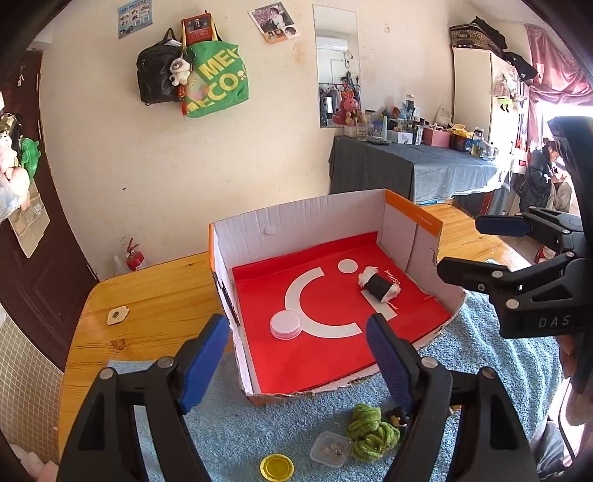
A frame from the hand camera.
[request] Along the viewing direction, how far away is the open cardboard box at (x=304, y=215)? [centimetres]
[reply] Roughly 33.4 cm from the viewpoint.
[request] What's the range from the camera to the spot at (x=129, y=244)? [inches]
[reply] I'd estimate 45.7 in.
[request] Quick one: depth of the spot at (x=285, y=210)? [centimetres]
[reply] Close to 32.1 cm.
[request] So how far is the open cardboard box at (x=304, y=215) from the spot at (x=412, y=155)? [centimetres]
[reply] They're about 84.2 cm apart.
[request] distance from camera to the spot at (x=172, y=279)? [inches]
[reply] 14.8 in or so.
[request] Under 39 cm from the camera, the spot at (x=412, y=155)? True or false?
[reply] False
